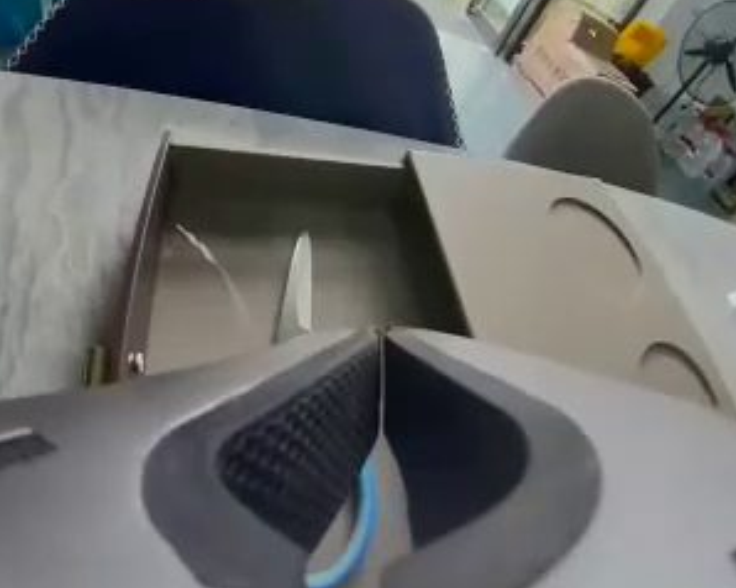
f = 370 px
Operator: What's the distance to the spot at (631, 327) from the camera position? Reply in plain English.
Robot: The estimated depth of the spot at (631, 327) from the camera is 19.1 cm.
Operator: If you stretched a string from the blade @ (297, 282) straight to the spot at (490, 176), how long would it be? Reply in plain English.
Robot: distance from the blade @ (297, 282) to the spot at (490, 176) is roughly 12.7 cm
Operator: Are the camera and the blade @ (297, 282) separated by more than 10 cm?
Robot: yes
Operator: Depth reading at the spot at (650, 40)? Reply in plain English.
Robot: Measured from the camera, the spot at (650, 40) is 178.6 cm away.
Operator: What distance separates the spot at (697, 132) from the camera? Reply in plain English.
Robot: Relative to the camera, the spot at (697, 132) sits at a depth of 232.3 cm.
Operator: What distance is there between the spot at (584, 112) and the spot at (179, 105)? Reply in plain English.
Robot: Taking depth into account, the spot at (584, 112) and the spot at (179, 105) are 49.8 cm apart.
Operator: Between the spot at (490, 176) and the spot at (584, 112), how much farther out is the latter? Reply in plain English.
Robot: The depth of the spot at (584, 112) exceeds that of the spot at (490, 176) by 21.5 cm.
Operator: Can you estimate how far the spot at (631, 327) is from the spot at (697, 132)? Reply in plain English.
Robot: A string stretched from the spot at (697, 132) to the spot at (631, 327) would measure 366.3 cm.
